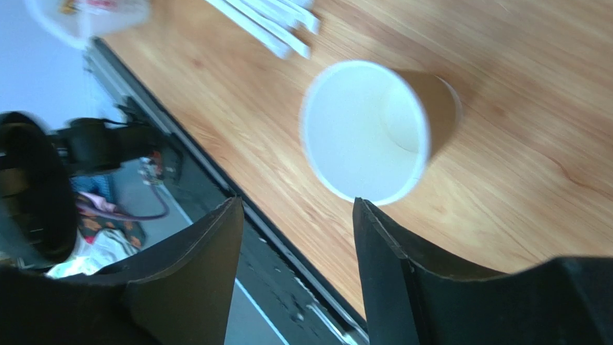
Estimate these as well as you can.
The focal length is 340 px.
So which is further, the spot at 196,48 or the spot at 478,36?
The spot at 196,48.
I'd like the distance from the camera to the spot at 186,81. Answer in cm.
48.8 cm.
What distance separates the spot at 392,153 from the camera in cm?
26.2 cm.
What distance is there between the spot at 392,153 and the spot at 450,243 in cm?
9.4 cm.
